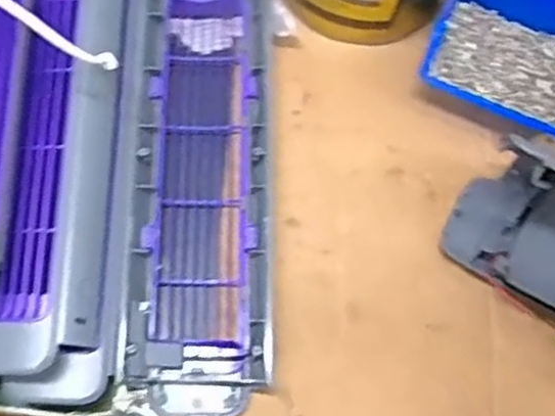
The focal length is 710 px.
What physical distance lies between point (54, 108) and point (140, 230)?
0.281ft

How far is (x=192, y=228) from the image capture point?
1.408ft

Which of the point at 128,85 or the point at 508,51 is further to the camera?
the point at 508,51

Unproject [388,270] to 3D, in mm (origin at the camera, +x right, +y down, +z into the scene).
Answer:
(66, 37, 437)

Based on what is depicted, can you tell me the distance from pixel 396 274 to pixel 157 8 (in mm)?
228

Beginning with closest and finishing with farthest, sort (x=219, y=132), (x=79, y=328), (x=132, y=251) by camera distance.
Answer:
(x=79, y=328) → (x=132, y=251) → (x=219, y=132)

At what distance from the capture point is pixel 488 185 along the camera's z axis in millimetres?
452

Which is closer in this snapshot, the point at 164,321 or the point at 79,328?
the point at 79,328

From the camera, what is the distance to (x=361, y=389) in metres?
0.418

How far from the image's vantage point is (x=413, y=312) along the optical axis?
0.432m

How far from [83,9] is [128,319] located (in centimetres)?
18.8

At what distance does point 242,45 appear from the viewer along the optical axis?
464 millimetres

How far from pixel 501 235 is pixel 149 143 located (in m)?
0.218

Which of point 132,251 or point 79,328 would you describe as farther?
point 132,251

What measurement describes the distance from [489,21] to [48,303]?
1.083 feet

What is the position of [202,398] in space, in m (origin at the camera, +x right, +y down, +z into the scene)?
(-0.042, 0.107, 0.401)

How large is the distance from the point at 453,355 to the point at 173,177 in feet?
0.646

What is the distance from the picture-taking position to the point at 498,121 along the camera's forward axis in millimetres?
456

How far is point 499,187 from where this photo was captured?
17.70 inches

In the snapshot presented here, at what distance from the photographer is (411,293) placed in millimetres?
434

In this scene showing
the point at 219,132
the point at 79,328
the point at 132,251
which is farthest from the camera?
the point at 219,132

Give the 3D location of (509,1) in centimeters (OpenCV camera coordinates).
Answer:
(14.8, -13.3, 47.1)

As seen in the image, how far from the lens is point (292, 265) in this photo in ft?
1.423
